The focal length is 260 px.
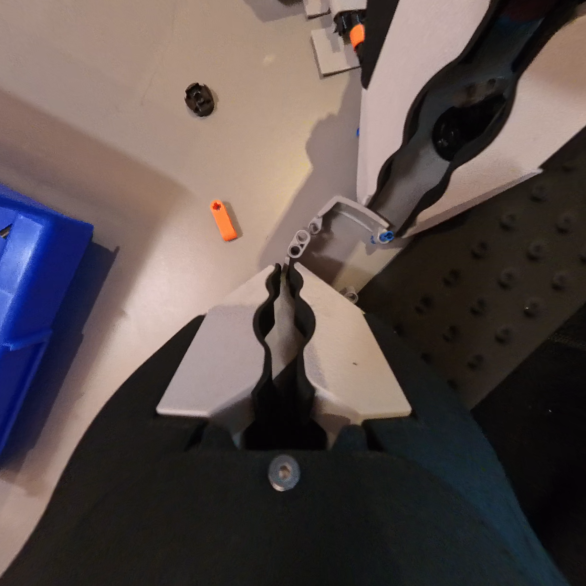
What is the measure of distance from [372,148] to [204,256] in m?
0.110

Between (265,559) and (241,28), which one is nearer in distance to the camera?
(265,559)

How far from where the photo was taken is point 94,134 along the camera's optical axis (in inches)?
5.88

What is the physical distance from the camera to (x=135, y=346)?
0.165m

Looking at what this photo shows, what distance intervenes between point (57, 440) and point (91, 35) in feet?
0.820

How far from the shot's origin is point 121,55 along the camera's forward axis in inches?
5.72

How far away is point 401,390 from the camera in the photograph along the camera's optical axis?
69 millimetres

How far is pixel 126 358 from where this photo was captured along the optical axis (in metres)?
0.166

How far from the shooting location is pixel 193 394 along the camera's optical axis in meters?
0.067

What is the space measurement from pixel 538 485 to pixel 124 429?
0.740 ft

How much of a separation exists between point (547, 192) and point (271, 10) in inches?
7.27

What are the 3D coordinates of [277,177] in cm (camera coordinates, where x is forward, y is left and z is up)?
(15.8, 1.0, 7.0)

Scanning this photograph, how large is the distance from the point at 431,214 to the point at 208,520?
0.135 metres

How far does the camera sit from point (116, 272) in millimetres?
159

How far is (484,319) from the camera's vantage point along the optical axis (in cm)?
15.3

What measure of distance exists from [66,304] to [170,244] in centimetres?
7.6

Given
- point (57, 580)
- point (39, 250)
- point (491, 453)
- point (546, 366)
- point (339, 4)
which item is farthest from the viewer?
point (546, 366)

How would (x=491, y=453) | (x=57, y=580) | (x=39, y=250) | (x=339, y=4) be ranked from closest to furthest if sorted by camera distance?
1. (x=57, y=580)
2. (x=491, y=453)
3. (x=39, y=250)
4. (x=339, y=4)

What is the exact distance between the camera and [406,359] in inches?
3.08

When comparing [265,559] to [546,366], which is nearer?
[265,559]

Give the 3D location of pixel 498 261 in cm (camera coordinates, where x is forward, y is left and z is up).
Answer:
(15.0, -11.5, 1.8)

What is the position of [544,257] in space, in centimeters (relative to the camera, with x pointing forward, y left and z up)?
(15.0, -14.1, 2.0)
